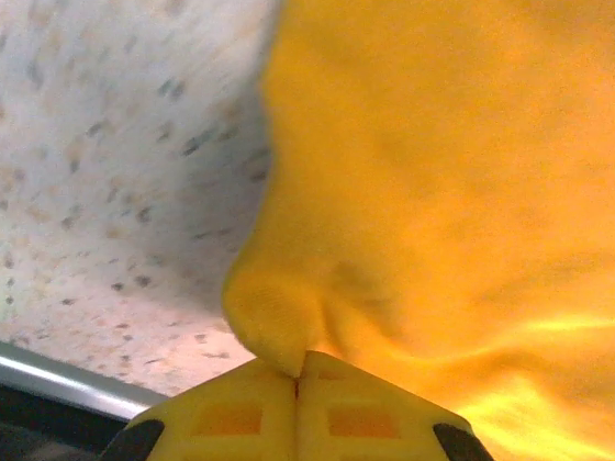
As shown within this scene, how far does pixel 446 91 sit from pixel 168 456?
74 millimetres

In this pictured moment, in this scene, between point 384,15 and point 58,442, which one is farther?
point 58,442

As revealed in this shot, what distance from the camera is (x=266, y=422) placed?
6.5 cm

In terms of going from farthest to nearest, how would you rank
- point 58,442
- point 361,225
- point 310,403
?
point 58,442
point 361,225
point 310,403

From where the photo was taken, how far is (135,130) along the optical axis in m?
0.08

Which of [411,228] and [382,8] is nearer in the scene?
[382,8]

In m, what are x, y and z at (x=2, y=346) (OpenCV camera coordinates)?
(-0.079, 0.030, 0.108)

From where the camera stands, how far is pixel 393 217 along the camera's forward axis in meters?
0.09

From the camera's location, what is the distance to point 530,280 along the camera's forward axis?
0.329 ft

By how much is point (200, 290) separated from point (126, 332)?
0.079ft

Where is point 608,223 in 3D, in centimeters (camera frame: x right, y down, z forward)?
(6.4, -0.2, 9.3)

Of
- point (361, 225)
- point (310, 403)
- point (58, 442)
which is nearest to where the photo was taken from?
point (310, 403)

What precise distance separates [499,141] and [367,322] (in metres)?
0.05

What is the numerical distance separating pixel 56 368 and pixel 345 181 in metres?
0.09

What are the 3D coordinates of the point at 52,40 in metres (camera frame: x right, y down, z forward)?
(-0.044, -0.033, 0.070)

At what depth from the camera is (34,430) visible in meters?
0.12

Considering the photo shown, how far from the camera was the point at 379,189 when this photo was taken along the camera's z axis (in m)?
0.09

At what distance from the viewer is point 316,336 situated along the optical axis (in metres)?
0.10

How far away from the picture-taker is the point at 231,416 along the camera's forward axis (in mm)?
71

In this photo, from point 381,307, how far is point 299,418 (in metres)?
0.04

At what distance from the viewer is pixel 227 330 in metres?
0.11

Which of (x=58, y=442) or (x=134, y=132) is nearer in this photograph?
(x=134, y=132)

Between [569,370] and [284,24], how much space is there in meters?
0.11
